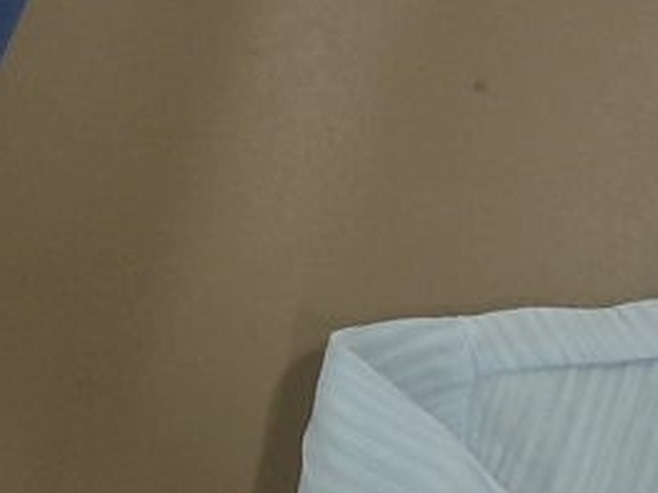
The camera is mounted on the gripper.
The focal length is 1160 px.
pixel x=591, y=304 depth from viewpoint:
12.1 in
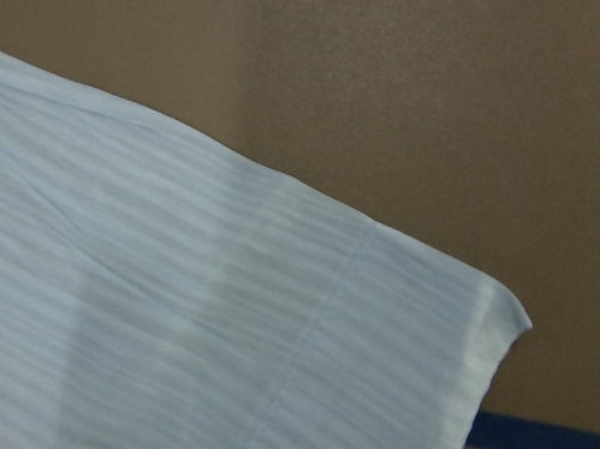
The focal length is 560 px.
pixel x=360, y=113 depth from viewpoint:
6.2 in
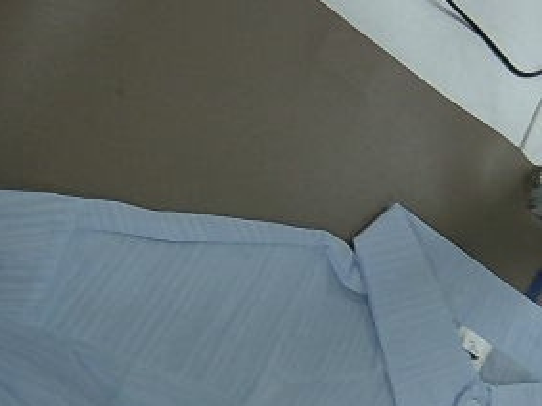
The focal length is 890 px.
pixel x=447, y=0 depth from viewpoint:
27.3 in
